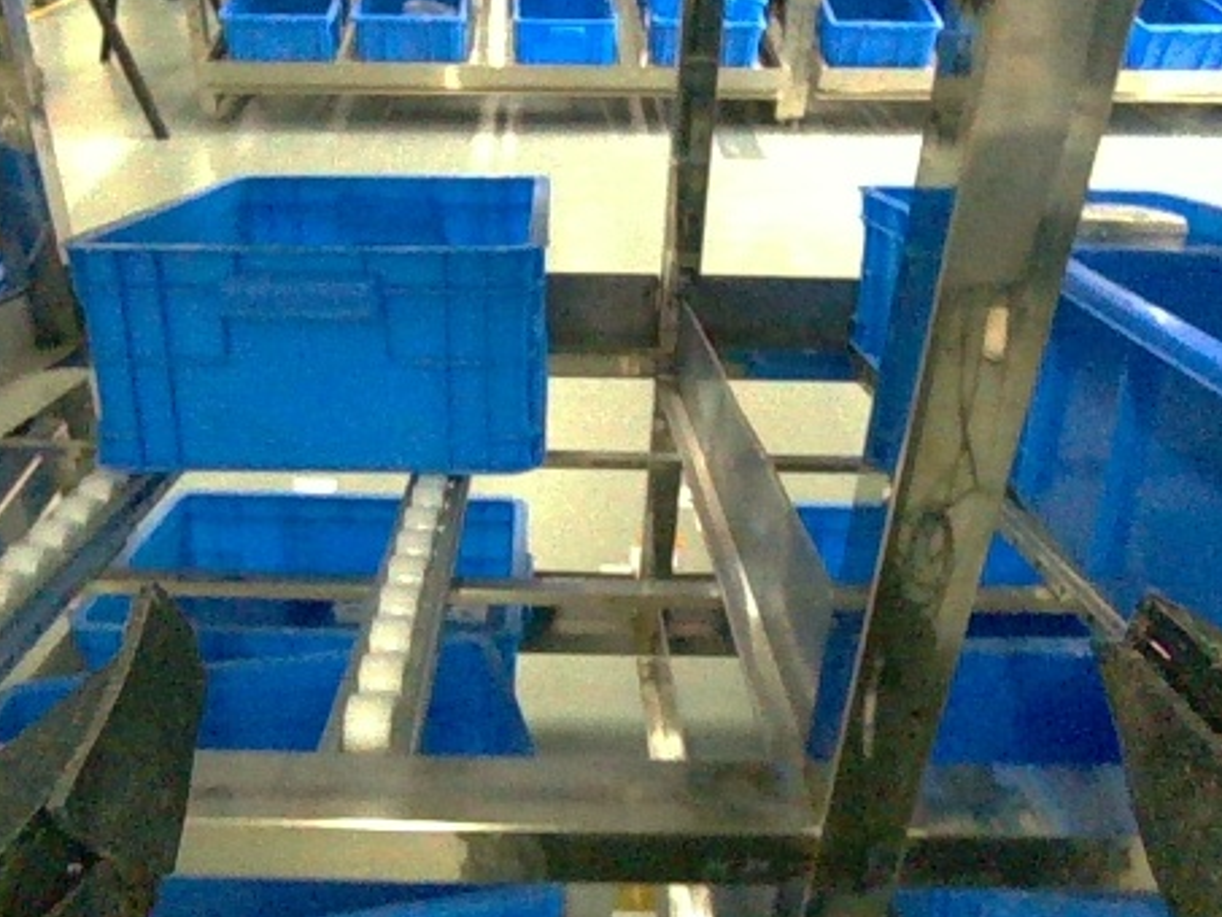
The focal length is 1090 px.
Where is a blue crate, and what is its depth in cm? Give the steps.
Position in the image: (281, 322)
Edge pixels: (87, 323), (543, 323)
Span in the image = 543 - 87 = 456 px
Actual span ≈ 30.6 cm
Distance = focal length × actual span / span in the image = 1090 × 30.6 / 456 = 73.1 cm
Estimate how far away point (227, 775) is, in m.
0.479
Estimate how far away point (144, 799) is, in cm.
8.6
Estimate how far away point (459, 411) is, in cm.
75.2
